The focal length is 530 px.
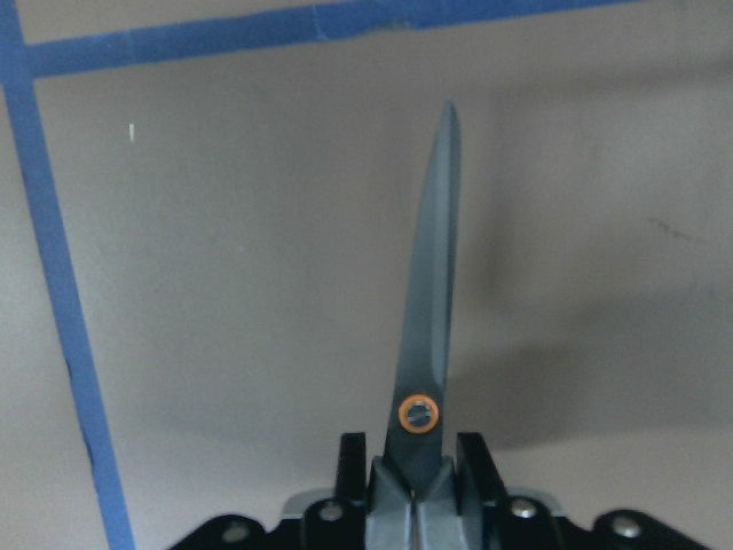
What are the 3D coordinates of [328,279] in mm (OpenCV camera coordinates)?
(-14, 2, 165)

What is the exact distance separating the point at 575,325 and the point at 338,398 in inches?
3.08

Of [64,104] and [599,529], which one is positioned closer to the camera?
[599,529]

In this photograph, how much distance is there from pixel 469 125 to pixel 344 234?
0.160 feet

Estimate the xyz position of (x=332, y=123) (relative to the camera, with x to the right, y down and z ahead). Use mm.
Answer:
(-11, -44, 156)

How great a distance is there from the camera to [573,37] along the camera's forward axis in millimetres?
147

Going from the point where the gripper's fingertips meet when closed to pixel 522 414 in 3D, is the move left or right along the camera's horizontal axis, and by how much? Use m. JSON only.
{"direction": "right", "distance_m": 0.037}

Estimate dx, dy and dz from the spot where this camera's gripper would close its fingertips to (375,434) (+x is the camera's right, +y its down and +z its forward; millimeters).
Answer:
(-11, -6, 14)

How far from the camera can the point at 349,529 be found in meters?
0.107

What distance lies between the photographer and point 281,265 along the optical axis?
0.543ft

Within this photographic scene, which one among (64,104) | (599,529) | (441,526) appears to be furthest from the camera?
(64,104)

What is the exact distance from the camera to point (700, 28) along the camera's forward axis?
14.5cm

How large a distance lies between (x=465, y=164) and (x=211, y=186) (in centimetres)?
7.7

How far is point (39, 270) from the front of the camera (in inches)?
6.73

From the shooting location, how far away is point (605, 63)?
0.148m

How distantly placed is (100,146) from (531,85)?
13.0 centimetres

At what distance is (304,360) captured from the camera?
0.171 m

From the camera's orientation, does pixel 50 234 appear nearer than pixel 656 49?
No

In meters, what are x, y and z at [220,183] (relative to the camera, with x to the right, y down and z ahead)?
(-0.046, -0.027, 0.162)

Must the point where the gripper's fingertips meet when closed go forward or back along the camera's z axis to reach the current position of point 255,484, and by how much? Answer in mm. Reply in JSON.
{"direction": "forward", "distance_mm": 20}

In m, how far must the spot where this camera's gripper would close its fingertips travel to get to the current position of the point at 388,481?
0.025

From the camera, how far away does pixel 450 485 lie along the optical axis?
139 mm

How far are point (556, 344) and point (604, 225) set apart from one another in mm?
39

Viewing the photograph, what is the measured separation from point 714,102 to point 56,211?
198 millimetres

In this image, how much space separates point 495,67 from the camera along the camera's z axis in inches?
5.91

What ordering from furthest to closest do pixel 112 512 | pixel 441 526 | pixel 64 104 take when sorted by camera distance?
pixel 112 512
pixel 64 104
pixel 441 526

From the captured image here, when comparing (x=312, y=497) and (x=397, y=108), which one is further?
(x=312, y=497)
